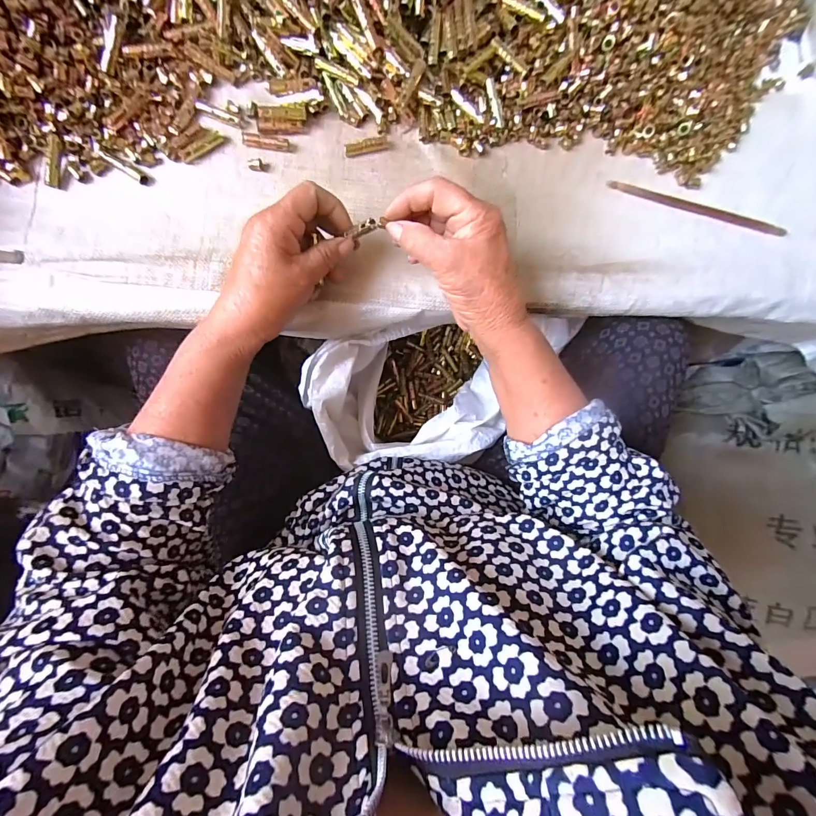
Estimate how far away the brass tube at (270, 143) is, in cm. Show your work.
Endpoints: (241, 138), (292, 146)
Physical span ≈ 4.5 cm
Span in pixels = √((292 − 241)² + (146 − 138)²) = 52 px
Focal length ≈ 390 px
Depth = focal length × physical span ÷ span in pixels = 390 × 4.5 ÷ 52 = 33.8 cm
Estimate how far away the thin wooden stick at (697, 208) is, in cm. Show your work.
Endpoints: (606, 184), (787, 234)
Physical span ≈ 18.0 cm
Span in pixels = √((787 − 606)² + (234 − 184)²) = 188 px
Depth = focal length × physical span ÷ span in pixels = 390 × 18.0 ÷ 188 = 37.3 cm
